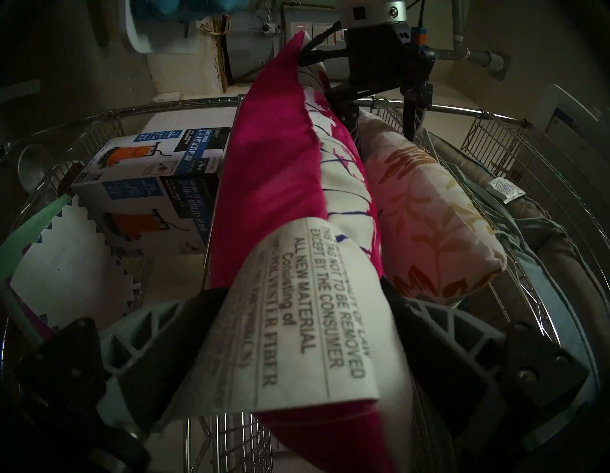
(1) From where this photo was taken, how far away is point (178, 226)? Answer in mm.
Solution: It's about 497 mm away.
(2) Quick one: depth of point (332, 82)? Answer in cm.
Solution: It's about 208.1 cm away.
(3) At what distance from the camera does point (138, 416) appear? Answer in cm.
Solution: Approximately 4.9 cm.
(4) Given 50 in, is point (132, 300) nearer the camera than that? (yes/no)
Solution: yes
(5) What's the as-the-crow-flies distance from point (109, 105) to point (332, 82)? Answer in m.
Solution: Best guess: 1.838 m.
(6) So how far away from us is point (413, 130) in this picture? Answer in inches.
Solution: Approximately 12.5 in.
